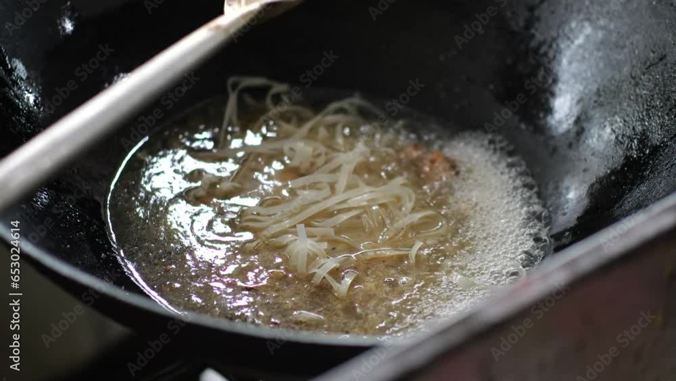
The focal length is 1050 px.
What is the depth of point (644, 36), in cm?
51.0
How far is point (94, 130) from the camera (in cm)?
40.4
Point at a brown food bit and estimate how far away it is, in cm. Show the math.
Pixel: (429, 161)
Edges: (402, 150), (458, 172)
Apparent size = sqrt((458 - 402)**2 + (172 - 150)**2) = 60 px
Physical size ~ 3.1 cm
Distance = focal length * physical size / apparent size = 1050 * 3.1 / 60 = 54.2 cm
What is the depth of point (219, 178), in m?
0.523
